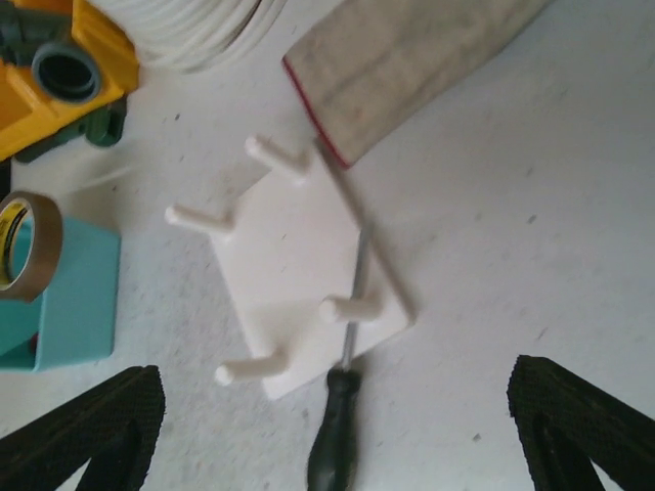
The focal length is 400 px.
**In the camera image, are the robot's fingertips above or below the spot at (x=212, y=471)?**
above

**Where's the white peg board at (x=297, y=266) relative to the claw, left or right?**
left

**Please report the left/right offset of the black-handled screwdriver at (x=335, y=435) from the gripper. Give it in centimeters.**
right 0.4

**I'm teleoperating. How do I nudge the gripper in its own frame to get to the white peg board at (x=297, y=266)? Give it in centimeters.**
left 2.4, down 7.4, forward 18.3

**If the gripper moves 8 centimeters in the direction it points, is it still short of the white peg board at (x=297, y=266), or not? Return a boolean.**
true

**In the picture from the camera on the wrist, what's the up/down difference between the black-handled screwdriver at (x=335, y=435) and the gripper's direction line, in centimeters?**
down 14.7

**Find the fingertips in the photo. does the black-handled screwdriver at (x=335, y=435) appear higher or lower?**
lower

